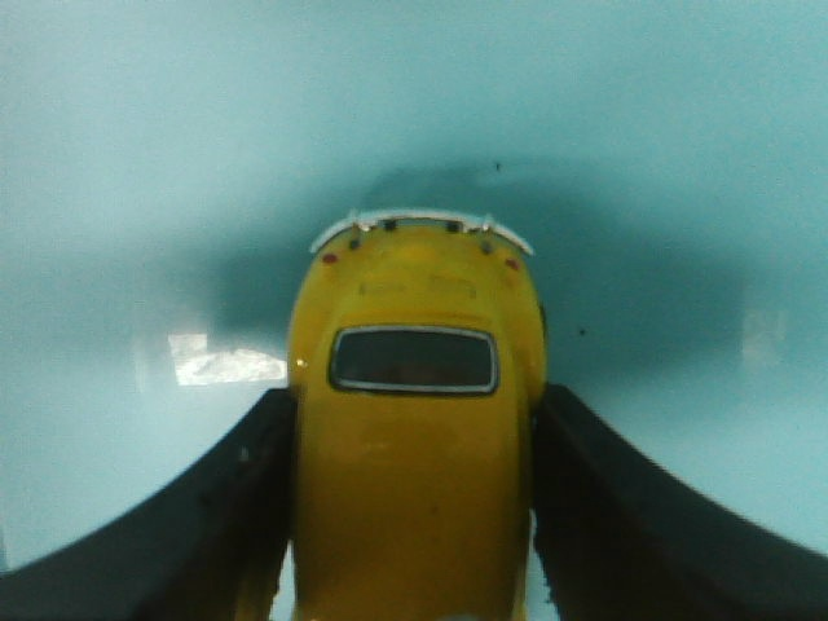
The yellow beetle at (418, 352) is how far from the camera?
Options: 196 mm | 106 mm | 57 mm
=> 106 mm
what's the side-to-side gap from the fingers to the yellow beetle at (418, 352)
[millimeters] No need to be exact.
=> 1 mm to the right
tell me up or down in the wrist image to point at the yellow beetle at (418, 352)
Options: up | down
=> up
